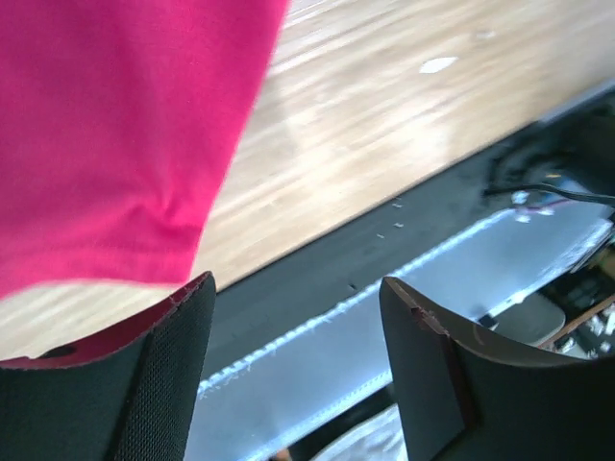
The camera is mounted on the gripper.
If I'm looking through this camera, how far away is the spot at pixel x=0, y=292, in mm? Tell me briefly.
The camera is separated from the spot at pixel x=0, y=292 by 162 mm.
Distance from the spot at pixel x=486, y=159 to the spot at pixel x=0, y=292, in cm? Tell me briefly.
From the spot at pixel x=0, y=292 to the spot at pixel x=486, y=159 it is 31.2 cm.
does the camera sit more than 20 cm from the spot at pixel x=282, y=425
Yes
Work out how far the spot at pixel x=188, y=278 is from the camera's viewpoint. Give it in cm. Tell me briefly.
In camera coordinates, the spot at pixel x=188, y=278 has a depth of 20.2 cm.
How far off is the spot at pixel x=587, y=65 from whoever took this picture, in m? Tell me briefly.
In camera coordinates, the spot at pixel x=587, y=65 has a depth of 0.265 m.
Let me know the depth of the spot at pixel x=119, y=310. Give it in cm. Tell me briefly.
From the viewpoint of this photo, the spot at pixel x=119, y=310 is 21.7 cm away.
